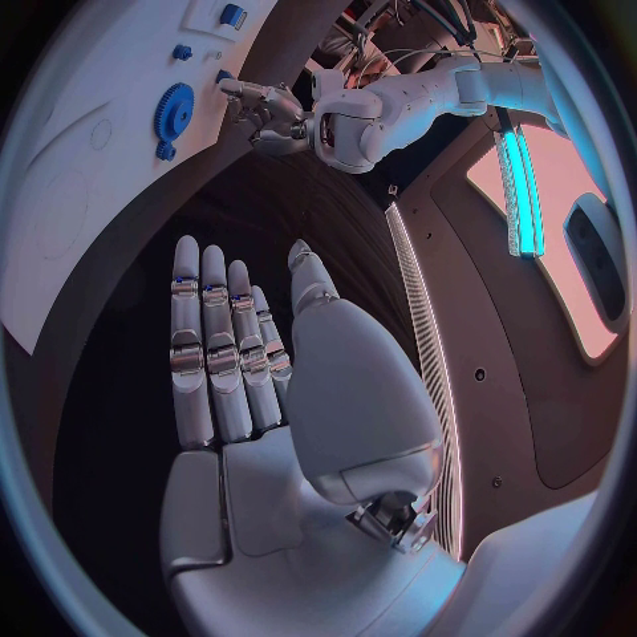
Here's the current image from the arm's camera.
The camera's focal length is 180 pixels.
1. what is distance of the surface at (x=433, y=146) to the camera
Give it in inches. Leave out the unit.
72.3
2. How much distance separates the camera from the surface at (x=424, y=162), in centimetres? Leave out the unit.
203.8
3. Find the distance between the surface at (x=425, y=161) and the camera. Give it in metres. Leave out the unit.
2.017
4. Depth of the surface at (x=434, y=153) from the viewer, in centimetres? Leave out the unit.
189.9
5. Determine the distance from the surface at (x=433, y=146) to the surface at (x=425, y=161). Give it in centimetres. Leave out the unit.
23.3
